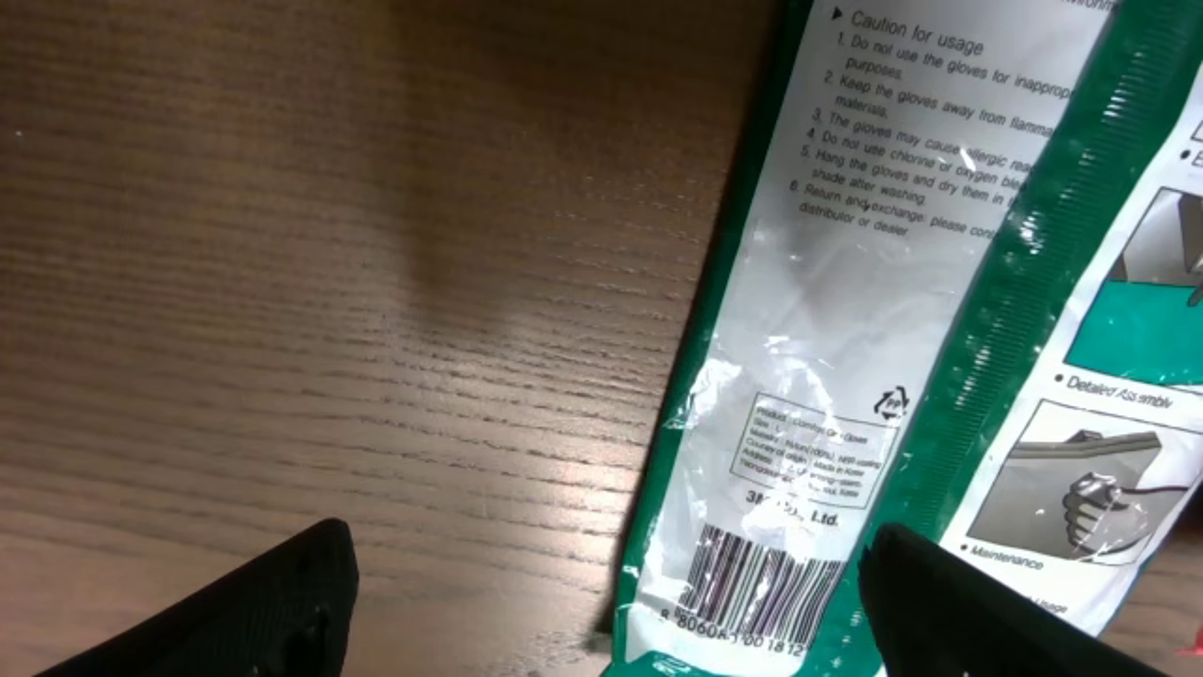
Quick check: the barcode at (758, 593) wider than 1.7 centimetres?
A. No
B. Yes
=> B
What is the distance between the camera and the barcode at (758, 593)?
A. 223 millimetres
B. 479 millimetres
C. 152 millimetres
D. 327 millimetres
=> C
